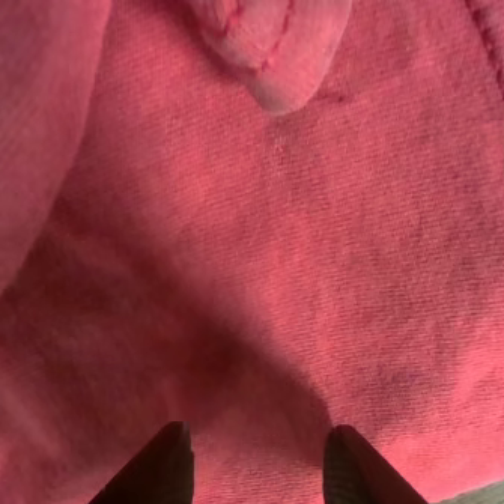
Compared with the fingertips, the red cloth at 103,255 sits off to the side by 28 mm to the left.
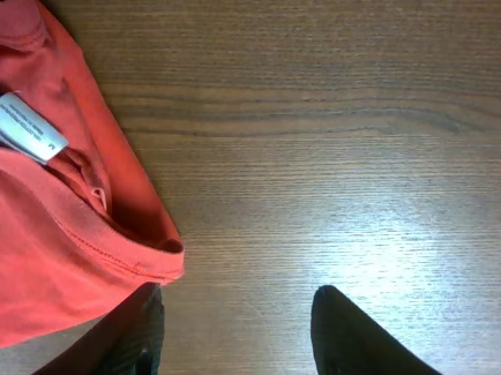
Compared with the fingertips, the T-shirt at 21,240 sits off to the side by 133 mm to the left.
